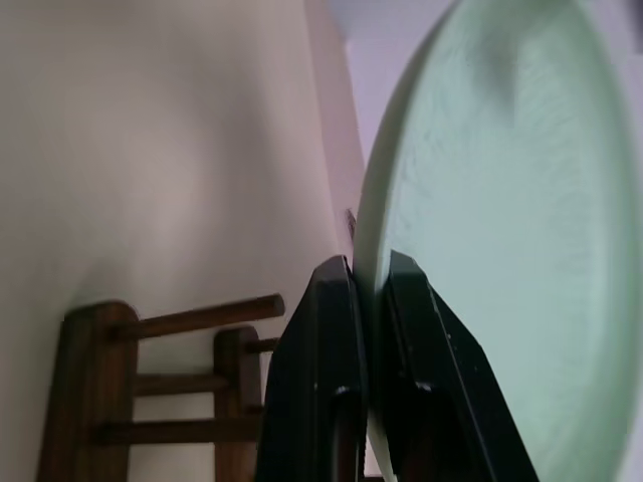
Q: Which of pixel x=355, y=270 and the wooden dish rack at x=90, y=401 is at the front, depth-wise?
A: Pixel x=355, y=270 is nearer.
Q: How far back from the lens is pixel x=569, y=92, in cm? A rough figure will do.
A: 17 centimetres from the camera.
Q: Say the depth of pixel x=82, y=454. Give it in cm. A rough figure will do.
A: Roughly 15 centimetres from the viewpoint.
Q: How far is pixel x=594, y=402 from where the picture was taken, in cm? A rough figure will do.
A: Somewhere near 17 centimetres.
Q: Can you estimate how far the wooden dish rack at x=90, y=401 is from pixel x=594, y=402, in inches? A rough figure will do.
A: Looks like 8 inches.
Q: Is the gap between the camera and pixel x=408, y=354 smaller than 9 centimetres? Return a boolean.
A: true
